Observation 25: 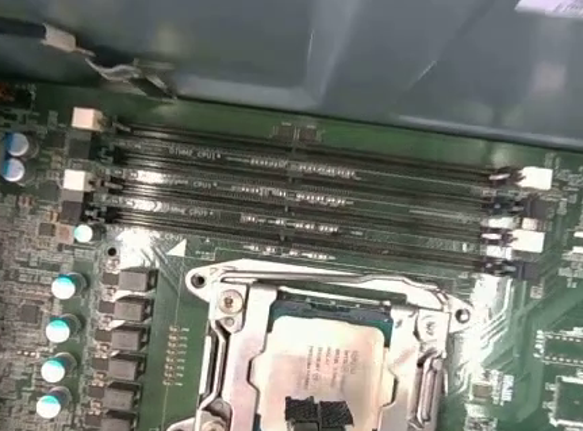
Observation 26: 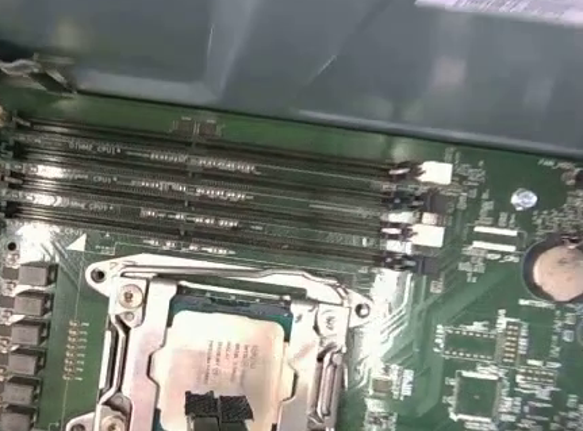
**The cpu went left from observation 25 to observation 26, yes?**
yes

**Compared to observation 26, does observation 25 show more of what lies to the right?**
no

